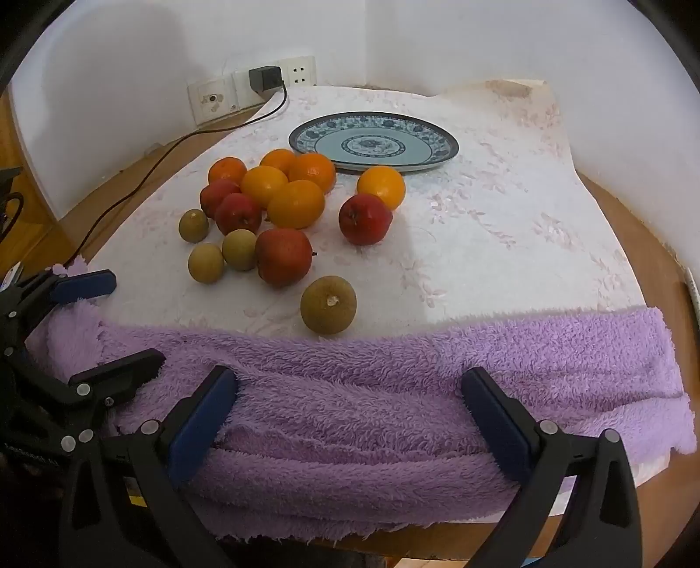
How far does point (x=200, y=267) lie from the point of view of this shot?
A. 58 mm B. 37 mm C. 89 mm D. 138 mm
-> D. 138 mm
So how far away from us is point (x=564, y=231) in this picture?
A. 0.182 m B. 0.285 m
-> A. 0.182 m
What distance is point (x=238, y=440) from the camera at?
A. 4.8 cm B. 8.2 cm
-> B. 8.2 cm
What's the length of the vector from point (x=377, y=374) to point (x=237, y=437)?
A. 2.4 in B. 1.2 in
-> A. 2.4 in
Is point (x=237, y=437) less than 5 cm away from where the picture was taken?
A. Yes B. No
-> B. No
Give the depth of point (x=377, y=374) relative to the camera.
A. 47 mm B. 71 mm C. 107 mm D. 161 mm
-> C. 107 mm
